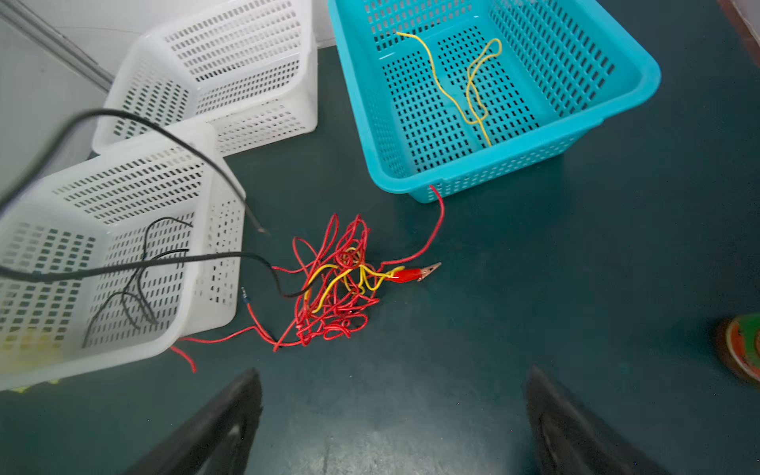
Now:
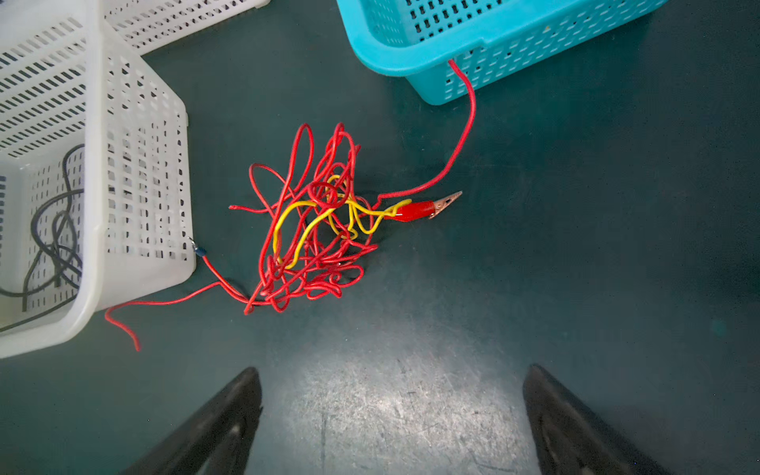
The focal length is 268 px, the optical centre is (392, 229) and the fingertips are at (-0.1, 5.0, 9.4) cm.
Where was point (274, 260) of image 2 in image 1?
[304, 306]
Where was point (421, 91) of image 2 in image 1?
[414, 196]
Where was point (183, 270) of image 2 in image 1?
[227, 315]
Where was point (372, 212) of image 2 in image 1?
[377, 274]
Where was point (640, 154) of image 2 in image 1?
[562, 241]
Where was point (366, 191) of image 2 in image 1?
[372, 260]
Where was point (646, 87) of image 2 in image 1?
[562, 198]
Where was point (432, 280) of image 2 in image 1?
[418, 327]
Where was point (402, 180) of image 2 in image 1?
[398, 252]
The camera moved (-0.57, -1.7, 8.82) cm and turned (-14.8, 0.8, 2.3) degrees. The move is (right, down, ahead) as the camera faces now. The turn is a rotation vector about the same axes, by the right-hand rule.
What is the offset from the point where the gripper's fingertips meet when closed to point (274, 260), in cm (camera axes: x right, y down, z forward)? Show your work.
In image 1: (304, 306)
Lens distortion: small
Corrected for the turn = (304, 306) rotated by (14.8, -0.8, -2.3) degrees = (305, 238)
Parallax in x = 305 - 274 = 31 px
Pixels from centre = 305 - 392 = -87 px
Depth = (focal length * move right - pixels from centre * move ahead) / parallax = (268 * (-0.57) - (-87) * 8.82) / 31 = (-152.76 - (-767.34)) / 31 = 614.58 / 31 = 19.8 cm
Right of the camera = (x - centre x) * depth / focal length = (274 - 392) * 19.8 / 268 = -8.7 cm
Down from the camera = (y - centre y) * depth / focal length = (260 - 229) * 19.8 / 268 = 2.3 cm
From the fingertips = (right, down, depth) - fingertips = (-8.7, 2.3, 19.8) - (-0.1, 5.0, 9.4) = (-8.6, -2.7, 10.4) cm
Would closing now pinch that exact spot? no
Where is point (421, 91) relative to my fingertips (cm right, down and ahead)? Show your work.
In image 1: (414, 196)
Lens distortion: small, but non-square pixels can throw off triangulation
Depth by eye ~ 21.1 cm
Right of the camera ~ 2.3 cm
Down from the camera ~ -10.2 cm
From the fingertips = (right, down, depth) - fingertips = (2.3, -10.2, 21.1) - (-0.1, 5.0, 9.4) = (2.4, -15.2, 11.7) cm
Would closing now pinch that exact spot? no
